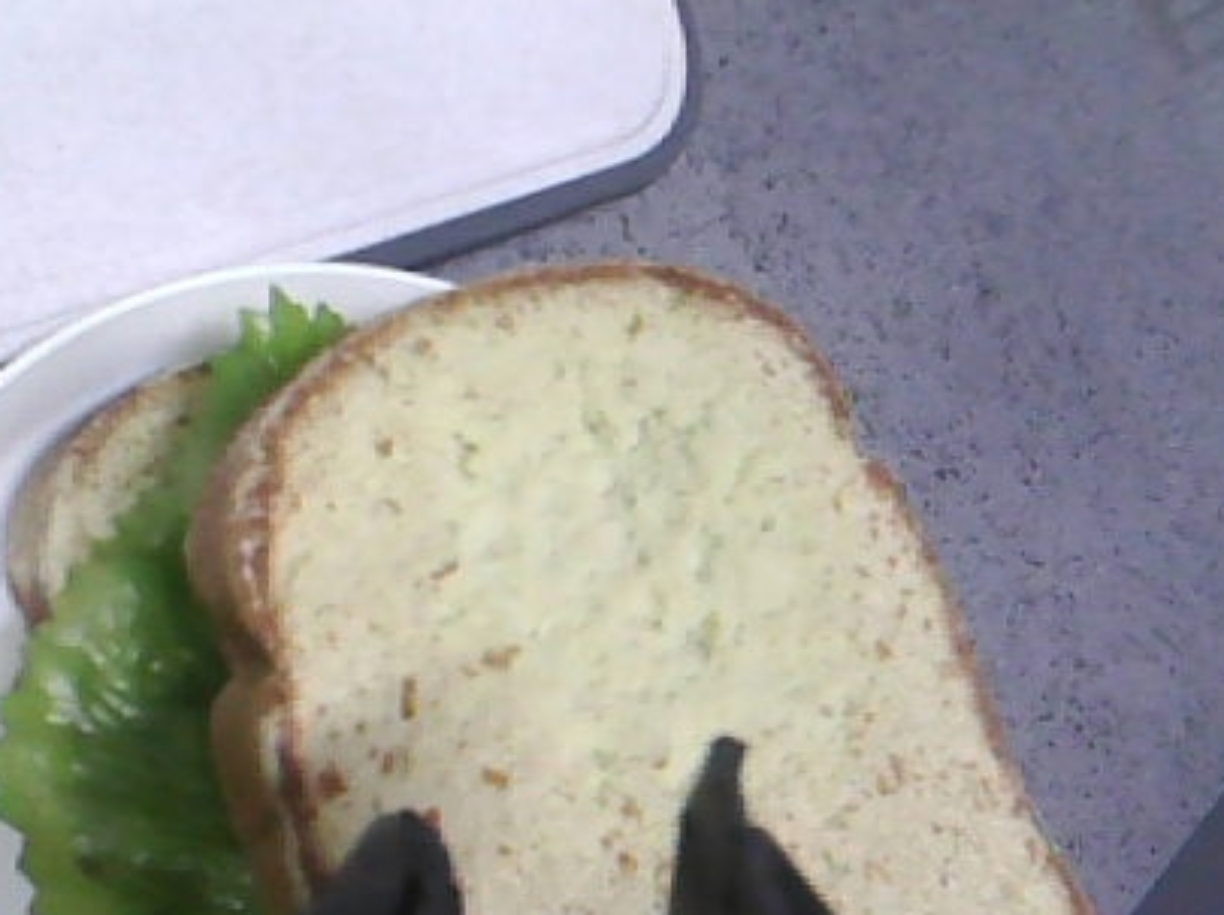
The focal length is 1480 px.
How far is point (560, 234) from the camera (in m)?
0.303
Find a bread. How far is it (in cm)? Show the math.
Location: (95, 472)
Edges: (9, 578), (177, 372)
Apparent size = sqrt((177 - 9)^2 + (578 - 372)^2) = 266 px
True size: about 3.8 cm
Distance = focal length * true size / apparent size = 1480 * 3.8 / 266 = 21.1 cm
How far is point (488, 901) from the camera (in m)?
0.180
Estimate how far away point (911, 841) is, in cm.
21.4
